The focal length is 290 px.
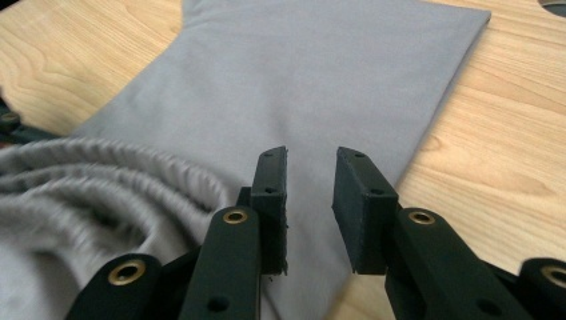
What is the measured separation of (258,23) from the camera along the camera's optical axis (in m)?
0.26

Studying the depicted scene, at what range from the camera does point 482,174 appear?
0.15 m

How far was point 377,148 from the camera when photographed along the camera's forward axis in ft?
0.55

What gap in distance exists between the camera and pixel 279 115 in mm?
194

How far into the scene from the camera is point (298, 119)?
0.19 meters

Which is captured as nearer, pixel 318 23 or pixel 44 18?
pixel 318 23

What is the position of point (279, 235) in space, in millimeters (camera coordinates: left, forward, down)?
(1, 76, 20)

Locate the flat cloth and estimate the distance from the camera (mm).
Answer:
(307,80), 209 mm

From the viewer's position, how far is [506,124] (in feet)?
0.53

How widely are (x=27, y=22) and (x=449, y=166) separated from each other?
19.30 inches

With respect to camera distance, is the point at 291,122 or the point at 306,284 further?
the point at 291,122

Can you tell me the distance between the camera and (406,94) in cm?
18.6

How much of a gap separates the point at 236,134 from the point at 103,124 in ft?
0.36

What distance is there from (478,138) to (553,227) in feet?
0.18

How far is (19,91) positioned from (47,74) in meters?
0.03

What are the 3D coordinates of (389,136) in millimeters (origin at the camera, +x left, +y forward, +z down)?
(-63, 170, -14)

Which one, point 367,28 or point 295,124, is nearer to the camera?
point 295,124

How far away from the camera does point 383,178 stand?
82mm
